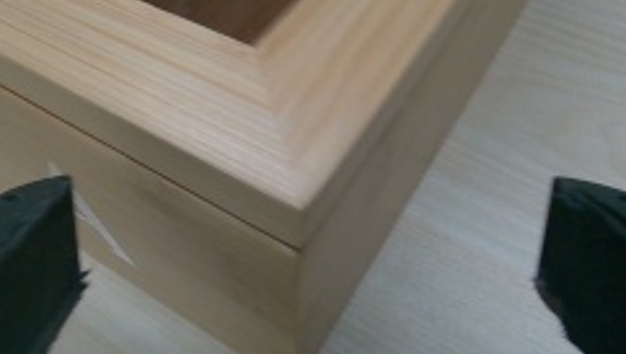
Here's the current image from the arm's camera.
(1) Pixel column 200, row 249 is how far from the camera, in centimetres?
Solution: 11.0 centimetres.
(2) At which pixel can you see the box, and how far away, in centimetres?
Solution: column 99, row 47, 9.5 centimetres
(3) Estimate the distance that separates pixel column 267, row 99 and pixel column 363, row 89. Answer in centimetres.
Solution: 1.6 centimetres.
